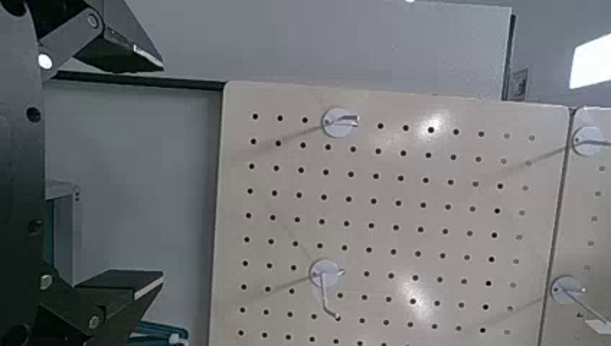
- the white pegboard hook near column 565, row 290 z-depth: 358 millimetres
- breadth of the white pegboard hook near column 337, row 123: 39 millimetres
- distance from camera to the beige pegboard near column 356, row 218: 363 millimetres
